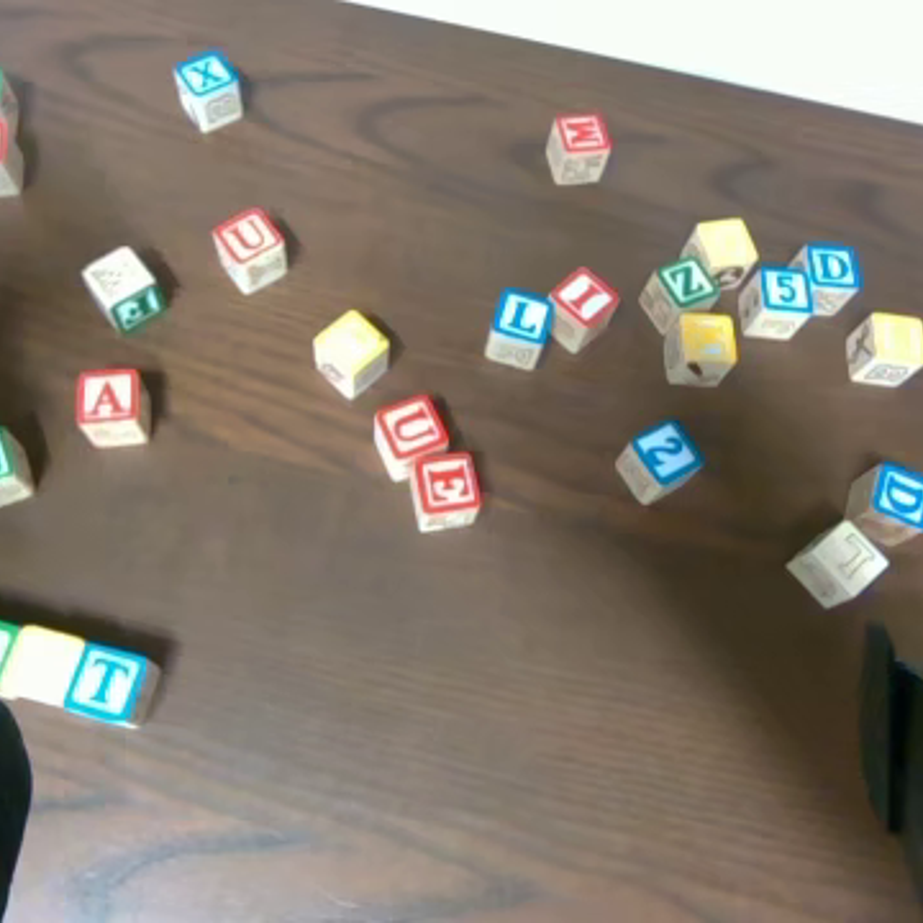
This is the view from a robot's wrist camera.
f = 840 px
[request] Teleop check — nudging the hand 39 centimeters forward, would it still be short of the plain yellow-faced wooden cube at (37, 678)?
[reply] No.
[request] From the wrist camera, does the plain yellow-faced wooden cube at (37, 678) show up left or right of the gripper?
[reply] Left.
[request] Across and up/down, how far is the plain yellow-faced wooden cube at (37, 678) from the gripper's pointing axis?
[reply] Left: 17.5 centimeters, then down: 17.3 centimeters.
